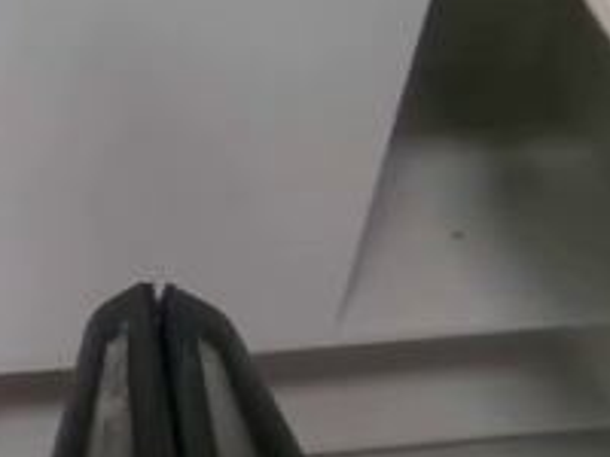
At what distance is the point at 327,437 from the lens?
2.269 feet

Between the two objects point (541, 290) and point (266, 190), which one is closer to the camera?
point (266, 190)

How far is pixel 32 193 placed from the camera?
45.5 cm

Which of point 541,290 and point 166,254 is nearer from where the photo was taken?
point 166,254

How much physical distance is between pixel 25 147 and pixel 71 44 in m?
0.06

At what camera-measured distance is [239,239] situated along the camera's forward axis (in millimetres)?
516

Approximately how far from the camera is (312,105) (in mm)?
473

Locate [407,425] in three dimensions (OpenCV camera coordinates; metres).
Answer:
(0.068, 0.137, 0.716)

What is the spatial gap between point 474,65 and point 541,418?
254mm

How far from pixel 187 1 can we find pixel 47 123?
7.9 cm

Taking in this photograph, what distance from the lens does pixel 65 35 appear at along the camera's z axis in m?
0.41

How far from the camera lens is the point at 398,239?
651mm

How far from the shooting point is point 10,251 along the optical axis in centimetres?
47.5

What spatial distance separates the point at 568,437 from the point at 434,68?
0.28 metres

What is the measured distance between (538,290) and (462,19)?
22.0cm

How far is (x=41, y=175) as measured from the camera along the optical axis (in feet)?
1.48

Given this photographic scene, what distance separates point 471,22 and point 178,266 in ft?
1.12

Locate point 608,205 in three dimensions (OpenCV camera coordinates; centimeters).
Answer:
(18.5, -1.2, 69.7)

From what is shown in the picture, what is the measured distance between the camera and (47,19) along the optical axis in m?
0.40

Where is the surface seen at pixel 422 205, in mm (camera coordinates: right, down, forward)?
(70, -13, 673)
